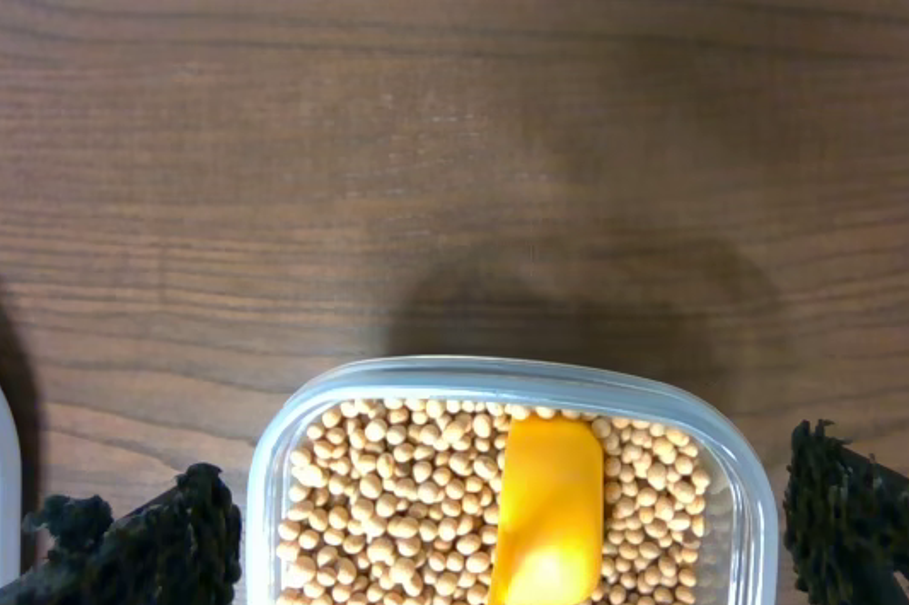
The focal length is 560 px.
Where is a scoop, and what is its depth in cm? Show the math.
Pixel: (548, 510)
Edge pixels: (500, 512), (602, 525)
Size in pixels = sqrt((602 - 500)**2 + (525 - 512)**2) = 103 px
True size ~ 3.2 cm
Distance = focal length * true size / size in pixels = 560 * 3.2 / 103 = 17.4 cm
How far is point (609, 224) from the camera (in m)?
0.224
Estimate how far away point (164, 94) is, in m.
0.241
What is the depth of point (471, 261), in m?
0.231
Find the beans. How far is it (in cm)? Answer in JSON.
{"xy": [394, 501], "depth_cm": 17.7}
